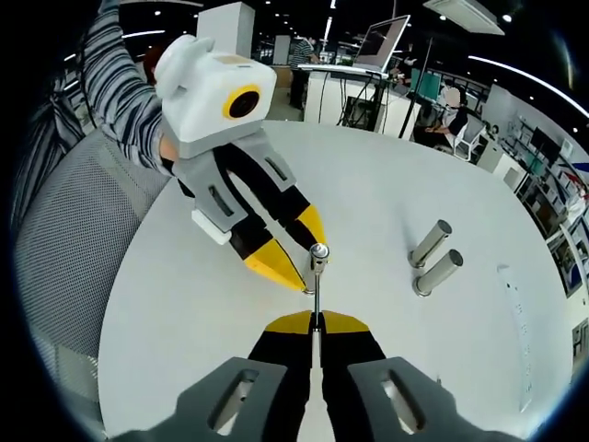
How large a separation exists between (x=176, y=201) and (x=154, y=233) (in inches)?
2.40

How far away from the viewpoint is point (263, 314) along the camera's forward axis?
0.508 ft

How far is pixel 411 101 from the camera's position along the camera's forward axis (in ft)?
4.199

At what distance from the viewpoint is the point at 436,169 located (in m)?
0.396

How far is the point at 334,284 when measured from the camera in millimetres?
183

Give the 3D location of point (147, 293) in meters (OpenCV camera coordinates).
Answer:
(-0.165, 0.070, 0.144)

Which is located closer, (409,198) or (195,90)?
(195,90)

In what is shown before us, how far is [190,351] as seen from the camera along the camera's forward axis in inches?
4.72

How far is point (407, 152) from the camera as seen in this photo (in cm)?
42.9

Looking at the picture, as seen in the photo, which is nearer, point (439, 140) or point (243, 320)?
point (243, 320)

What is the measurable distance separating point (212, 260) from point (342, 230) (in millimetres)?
151

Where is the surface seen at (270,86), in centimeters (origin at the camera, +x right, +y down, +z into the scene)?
(-2.3, -9.0, 10.0)

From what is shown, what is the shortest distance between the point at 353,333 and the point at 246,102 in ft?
0.460

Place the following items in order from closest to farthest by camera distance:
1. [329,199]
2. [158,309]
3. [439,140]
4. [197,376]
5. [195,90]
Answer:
[195,90], [197,376], [158,309], [329,199], [439,140]

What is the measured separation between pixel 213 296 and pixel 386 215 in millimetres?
234

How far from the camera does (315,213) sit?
160 mm

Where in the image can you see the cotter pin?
(316,293)

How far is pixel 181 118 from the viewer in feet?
0.268
